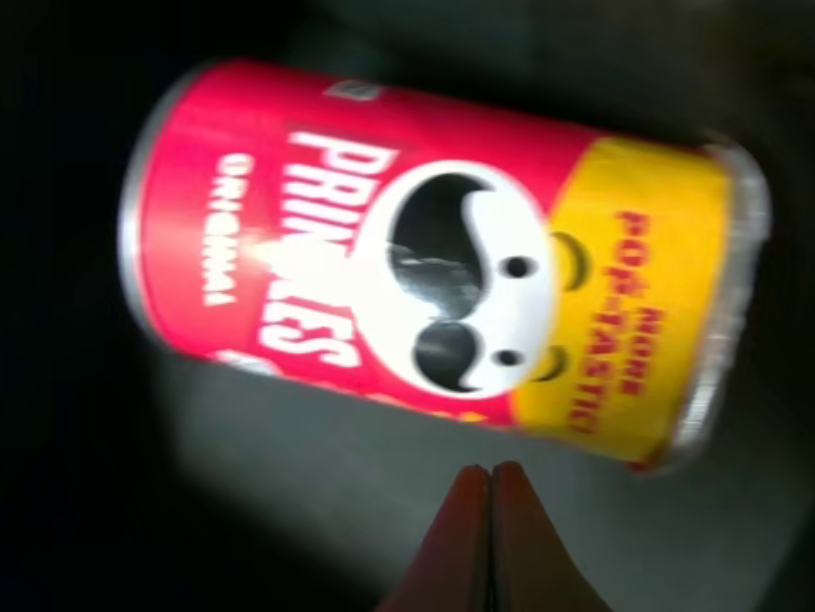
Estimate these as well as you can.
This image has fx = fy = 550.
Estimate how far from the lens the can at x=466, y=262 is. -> The depth is 88 mm.
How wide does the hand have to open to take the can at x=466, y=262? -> I'd say 56 mm.
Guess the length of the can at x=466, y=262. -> Around 103 mm, longest side.
